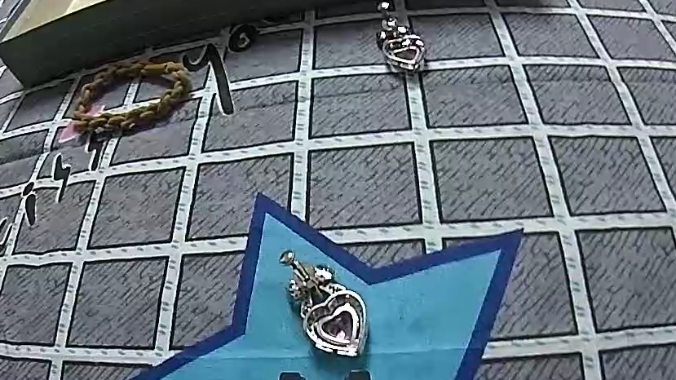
How wide does the hand have to open to take the silver heart pendant @ x=334, y=323 in centimeters?
Answer:
Edge to edge, the silver heart pendant @ x=334, y=323 spans 1.9 centimetres.
If I drew a straight line from the silver heart pendant @ x=334, y=323 to the blue star @ x=435, y=308, how long would it be in centimeters?
Answer:
Taking depth into account, the silver heart pendant @ x=334, y=323 and the blue star @ x=435, y=308 are 2.9 centimetres apart.
